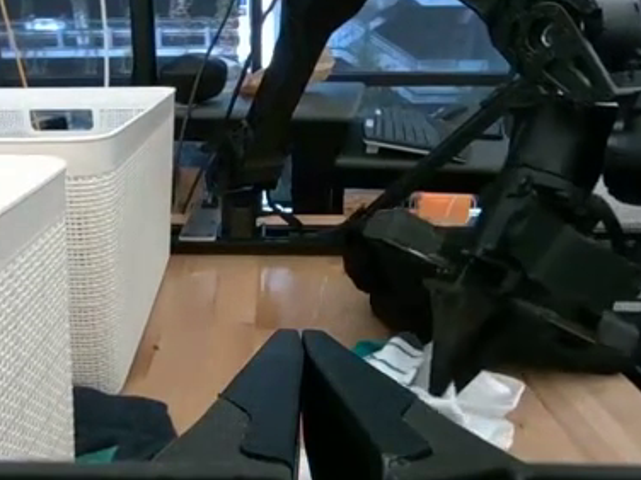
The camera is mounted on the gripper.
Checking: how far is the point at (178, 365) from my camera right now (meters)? 0.497
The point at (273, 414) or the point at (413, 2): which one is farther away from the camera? point at (413, 2)
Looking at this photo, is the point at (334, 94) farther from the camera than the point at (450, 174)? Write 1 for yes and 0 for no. 1
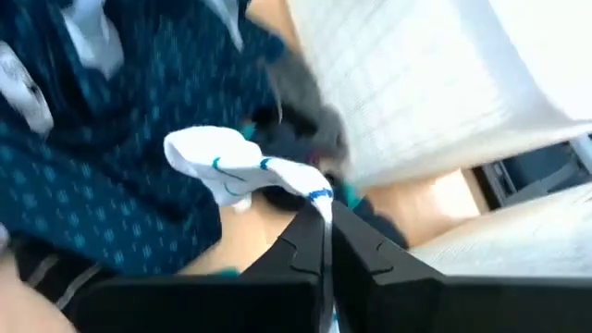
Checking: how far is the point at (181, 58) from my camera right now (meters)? 0.240
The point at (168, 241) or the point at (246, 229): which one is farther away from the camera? point at (246, 229)
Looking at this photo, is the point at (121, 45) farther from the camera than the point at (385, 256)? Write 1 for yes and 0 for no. 1
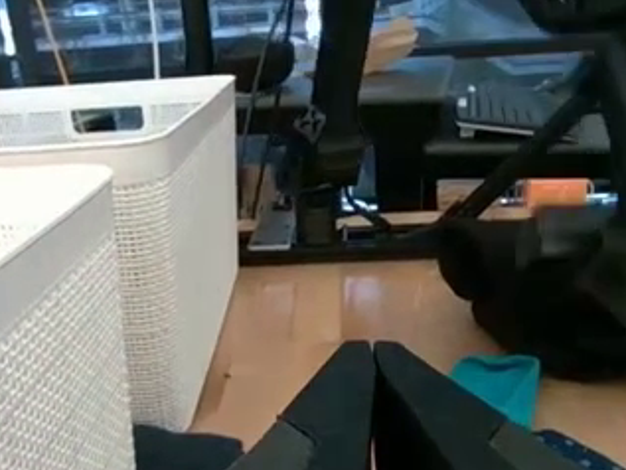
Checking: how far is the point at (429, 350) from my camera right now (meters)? 0.568
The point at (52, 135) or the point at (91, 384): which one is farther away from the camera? point at (52, 135)
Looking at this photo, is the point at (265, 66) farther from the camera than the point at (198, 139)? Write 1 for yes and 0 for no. 1
